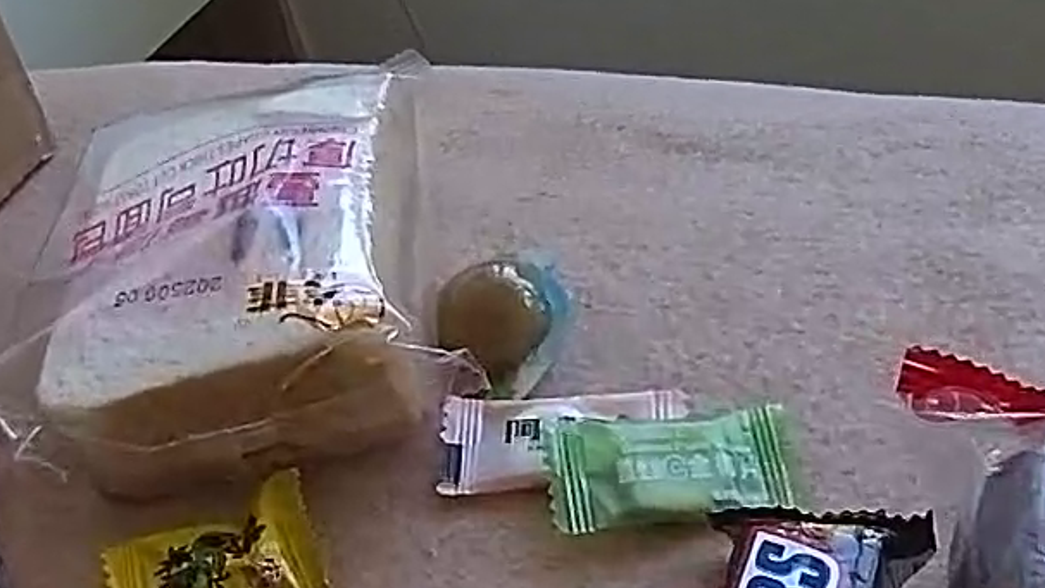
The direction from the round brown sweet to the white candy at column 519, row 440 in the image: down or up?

down

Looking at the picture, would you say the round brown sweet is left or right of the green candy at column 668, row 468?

left

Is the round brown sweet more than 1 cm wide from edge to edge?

yes

